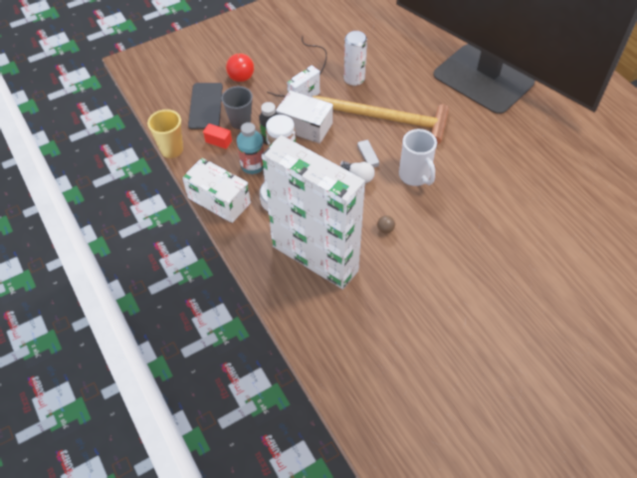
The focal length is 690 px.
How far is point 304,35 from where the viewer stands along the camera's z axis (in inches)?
73.69

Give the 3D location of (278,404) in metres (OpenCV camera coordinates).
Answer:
(-0.126, 0.519, 2.156)

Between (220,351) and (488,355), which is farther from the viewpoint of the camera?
(220,351)

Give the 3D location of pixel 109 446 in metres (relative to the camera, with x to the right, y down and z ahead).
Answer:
(-0.632, 0.629, 2.087)

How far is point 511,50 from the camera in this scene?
164.1cm

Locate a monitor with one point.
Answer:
(530,45)

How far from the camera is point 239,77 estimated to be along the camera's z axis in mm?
1733

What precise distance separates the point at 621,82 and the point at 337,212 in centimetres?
98.0

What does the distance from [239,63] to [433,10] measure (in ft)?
1.661

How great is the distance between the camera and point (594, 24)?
144.2 centimetres

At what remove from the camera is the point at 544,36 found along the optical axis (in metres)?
1.548

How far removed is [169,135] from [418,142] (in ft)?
1.844

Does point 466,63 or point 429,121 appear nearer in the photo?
point 429,121

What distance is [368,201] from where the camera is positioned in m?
1.549

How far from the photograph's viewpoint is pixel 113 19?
322.4 cm

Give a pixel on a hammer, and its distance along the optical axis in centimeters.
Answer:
[394, 115], 166.8 centimeters

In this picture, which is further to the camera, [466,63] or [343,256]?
[466,63]

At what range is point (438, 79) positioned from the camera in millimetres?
1759

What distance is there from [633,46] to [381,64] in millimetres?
1569
